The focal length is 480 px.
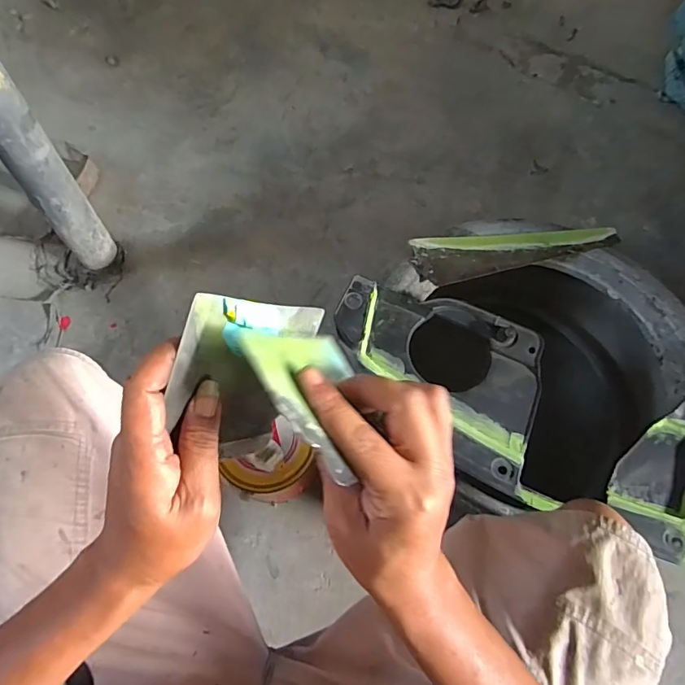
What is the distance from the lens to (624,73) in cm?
129.0

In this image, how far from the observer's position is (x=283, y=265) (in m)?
0.988

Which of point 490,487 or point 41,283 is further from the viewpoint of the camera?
point 41,283

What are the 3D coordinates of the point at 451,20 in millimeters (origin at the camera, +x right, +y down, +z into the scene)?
(301, -886, 1320)

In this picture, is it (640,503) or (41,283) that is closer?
(640,503)

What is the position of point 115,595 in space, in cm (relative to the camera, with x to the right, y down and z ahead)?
(-13.5, 15.1, 28.6)

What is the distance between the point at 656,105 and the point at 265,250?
3.576 feet

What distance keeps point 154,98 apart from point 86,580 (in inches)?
45.88

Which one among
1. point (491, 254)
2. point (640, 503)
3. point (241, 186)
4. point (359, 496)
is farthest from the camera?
point (241, 186)

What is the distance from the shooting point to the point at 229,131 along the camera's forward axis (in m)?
1.121

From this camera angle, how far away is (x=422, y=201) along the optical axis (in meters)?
1.069

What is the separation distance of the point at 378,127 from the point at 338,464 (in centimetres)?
105.6

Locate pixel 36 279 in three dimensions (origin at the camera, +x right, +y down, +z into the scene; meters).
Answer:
(-0.606, -0.125, 0.948)

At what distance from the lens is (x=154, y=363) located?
0.887 feet

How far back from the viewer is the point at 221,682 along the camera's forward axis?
1.428 ft

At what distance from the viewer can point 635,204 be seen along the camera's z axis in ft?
3.520

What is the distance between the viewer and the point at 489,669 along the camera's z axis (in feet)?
1.040

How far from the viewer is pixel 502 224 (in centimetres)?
80.3

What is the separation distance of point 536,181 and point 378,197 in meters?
0.370

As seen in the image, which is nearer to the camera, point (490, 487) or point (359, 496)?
point (359, 496)

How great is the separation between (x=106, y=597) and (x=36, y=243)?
92.4 cm

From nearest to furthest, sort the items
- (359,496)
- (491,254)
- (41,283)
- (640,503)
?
(359,496) → (640,503) → (491,254) → (41,283)

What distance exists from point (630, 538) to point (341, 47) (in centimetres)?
123.7
